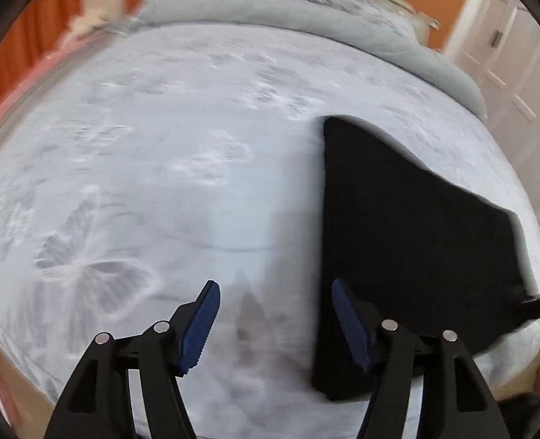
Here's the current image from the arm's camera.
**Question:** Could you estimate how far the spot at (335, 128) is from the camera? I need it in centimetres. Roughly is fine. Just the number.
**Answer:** 26

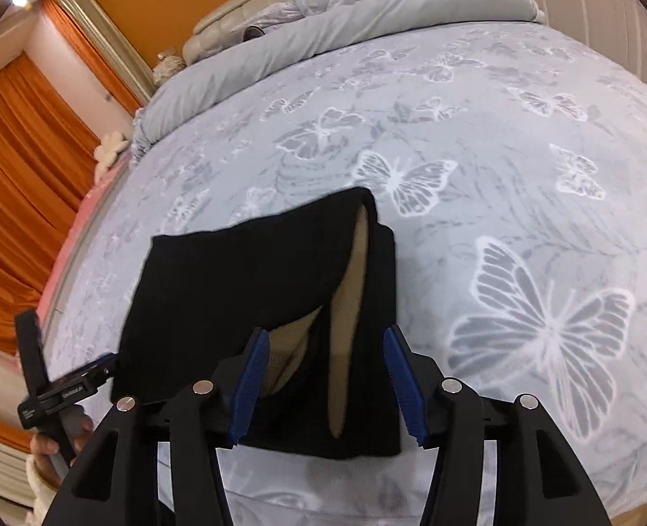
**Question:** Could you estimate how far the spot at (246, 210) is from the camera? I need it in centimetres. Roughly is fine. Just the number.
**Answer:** 34

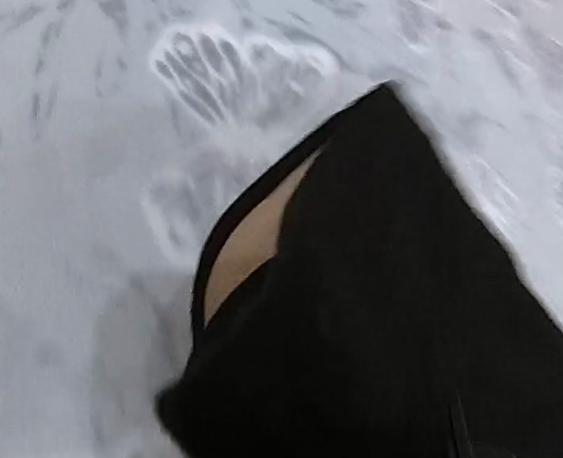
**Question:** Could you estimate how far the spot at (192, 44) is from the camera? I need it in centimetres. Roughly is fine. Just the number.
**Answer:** 18

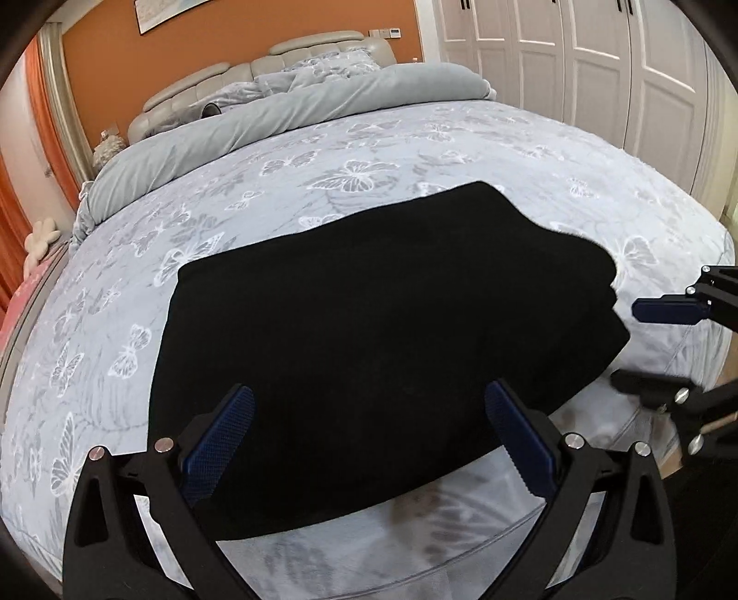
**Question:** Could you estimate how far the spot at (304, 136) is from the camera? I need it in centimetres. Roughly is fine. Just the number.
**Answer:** 67

